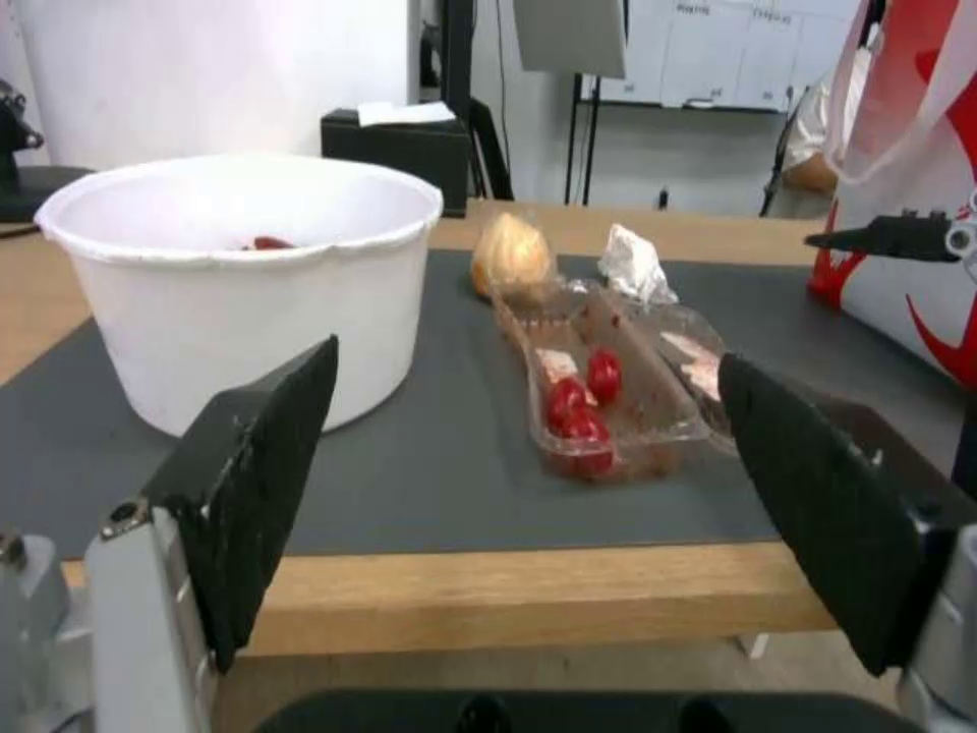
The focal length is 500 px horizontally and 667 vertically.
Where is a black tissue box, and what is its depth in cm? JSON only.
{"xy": [428, 151], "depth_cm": 67.4}
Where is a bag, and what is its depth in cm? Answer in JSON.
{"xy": [911, 156], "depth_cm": 38.3}
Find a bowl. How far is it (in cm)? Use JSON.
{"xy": [198, 314], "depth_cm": 23.2}
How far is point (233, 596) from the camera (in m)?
0.084
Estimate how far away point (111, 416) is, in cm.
28.9
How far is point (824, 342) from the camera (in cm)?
44.1
